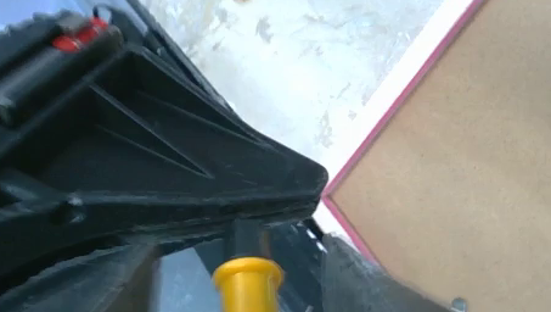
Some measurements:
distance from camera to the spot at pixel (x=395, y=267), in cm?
32.6
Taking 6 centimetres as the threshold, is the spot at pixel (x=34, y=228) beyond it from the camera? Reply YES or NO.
YES
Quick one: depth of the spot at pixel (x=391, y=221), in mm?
327
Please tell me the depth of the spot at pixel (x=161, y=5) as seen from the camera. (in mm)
533
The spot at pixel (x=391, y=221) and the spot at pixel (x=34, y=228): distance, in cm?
23.5
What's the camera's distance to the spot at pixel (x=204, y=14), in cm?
47.6
